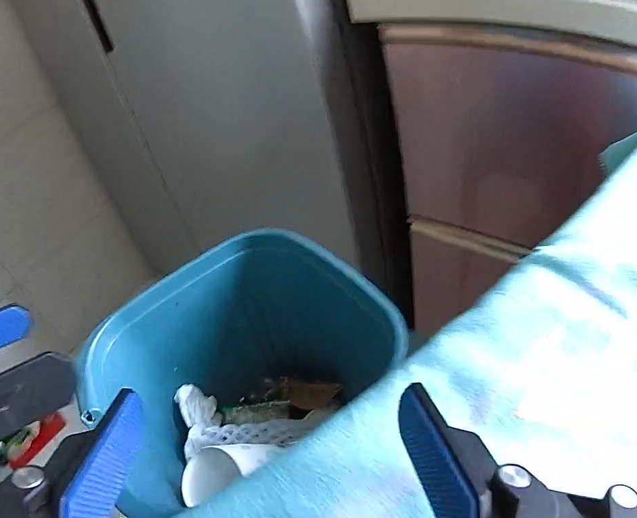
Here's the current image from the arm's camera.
farther from camera (the cup near column 215, row 471 vs pixel column 163, row 51) - Pixel column 163, row 51
pixel column 591, row 516 depth - 61 mm
distance camera to pixel column 23, row 173 - 989 mm
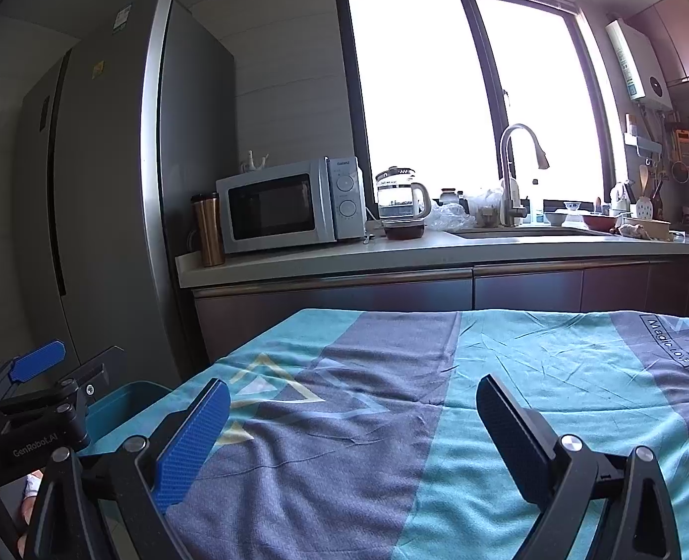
farther from camera (pixel column 246, row 362 vs the cloth near column 399, row 424) - Pixel column 246, row 362
pixel column 423, row 285 depth - 685 mm
distance camera to pixel column 388, row 471 - 187 mm
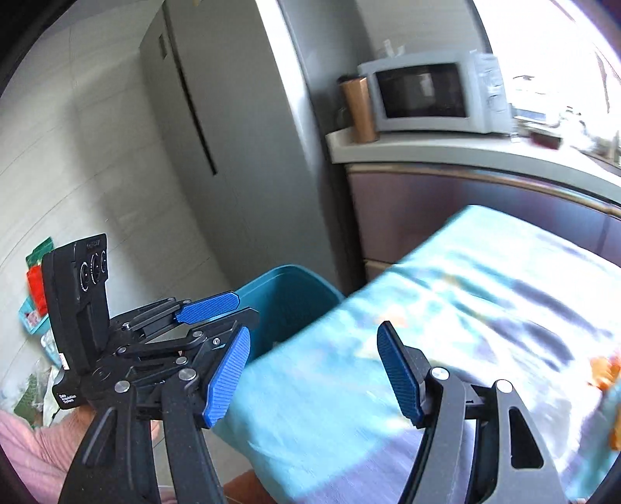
farther from camera (pixel column 184, row 165 vs the fridge near column 217, row 128) - Pixel column 184, row 165
the tabletop near column 446, row 310 depth - 201 mm
distance camera to pixel column 240, row 228 - 987 mm
